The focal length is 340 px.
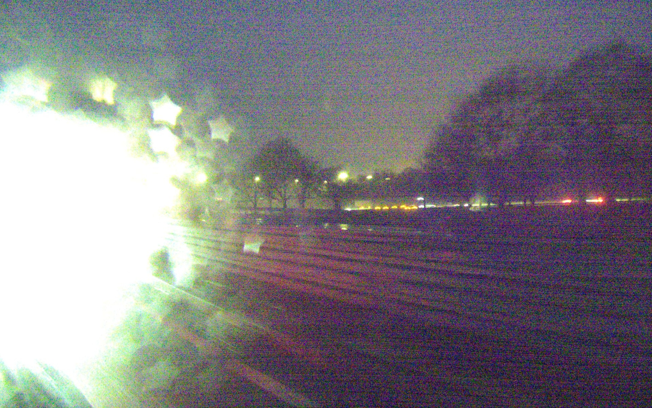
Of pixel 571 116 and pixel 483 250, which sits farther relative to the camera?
pixel 571 116

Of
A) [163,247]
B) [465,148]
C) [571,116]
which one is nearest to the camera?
[163,247]

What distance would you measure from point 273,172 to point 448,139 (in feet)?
107

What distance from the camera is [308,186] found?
55.2 metres

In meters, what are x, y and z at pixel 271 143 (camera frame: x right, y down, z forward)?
(-8.14, -9.37, 55.69)

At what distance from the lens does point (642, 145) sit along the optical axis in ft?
57.8

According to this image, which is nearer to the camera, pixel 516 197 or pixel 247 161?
pixel 516 197

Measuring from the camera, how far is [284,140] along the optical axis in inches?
2284

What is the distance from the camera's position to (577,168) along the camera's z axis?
115 ft

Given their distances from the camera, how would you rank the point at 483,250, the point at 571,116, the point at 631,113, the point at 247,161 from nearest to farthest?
1. the point at 483,250
2. the point at 631,113
3. the point at 571,116
4. the point at 247,161

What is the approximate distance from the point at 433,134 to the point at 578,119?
10.3 m

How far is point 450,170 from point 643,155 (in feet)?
36.9

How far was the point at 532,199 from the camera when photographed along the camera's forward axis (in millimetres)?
46668

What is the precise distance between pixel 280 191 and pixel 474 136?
3749cm

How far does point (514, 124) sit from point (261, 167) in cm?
3801

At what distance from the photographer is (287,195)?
177ft

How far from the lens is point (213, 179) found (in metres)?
79.8

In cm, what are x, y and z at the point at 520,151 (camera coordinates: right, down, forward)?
(1501, -377, 2553)

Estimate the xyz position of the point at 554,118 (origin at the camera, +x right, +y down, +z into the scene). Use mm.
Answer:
(15155, -5300, 21953)

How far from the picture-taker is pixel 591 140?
2109 cm

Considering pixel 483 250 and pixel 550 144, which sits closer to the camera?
pixel 483 250

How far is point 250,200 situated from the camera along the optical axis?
63697 mm

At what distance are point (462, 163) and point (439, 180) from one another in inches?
84.0
